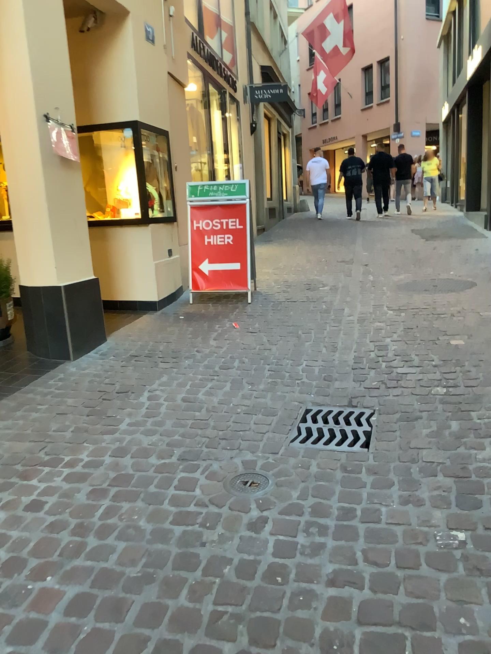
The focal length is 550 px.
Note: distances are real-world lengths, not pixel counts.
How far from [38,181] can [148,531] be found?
2.65m

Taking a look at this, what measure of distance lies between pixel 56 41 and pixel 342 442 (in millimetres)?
3103

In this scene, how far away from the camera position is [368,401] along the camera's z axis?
295cm

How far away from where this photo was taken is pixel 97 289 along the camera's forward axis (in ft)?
14.0

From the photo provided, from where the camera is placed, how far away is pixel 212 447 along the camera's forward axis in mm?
2520

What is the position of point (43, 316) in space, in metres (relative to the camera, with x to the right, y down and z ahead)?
(-1.40, -0.02, 3.79)

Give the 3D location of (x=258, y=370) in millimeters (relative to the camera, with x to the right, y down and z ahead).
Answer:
(88, 322, 3465)

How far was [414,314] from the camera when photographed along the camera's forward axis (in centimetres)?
436

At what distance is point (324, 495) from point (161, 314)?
316cm

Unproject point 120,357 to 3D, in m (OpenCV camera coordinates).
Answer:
(-0.87, 0.27, 3.82)

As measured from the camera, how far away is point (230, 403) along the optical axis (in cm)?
300

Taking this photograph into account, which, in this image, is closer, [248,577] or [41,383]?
[248,577]

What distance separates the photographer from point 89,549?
1819 mm

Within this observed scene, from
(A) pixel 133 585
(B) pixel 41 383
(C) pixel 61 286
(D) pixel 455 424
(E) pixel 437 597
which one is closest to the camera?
(E) pixel 437 597

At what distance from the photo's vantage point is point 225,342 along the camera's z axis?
405 centimetres

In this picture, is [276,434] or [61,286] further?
[61,286]

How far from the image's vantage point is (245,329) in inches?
171

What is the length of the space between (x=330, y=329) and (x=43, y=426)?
225 centimetres

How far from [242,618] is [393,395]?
1718 mm

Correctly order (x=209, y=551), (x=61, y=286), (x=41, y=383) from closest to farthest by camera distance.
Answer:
(x=209, y=551), (x=41, y=383), (x=61, y=286)

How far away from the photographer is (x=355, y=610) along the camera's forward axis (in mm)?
1513

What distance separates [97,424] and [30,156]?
1970mm

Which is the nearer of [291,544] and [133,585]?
[133,585]
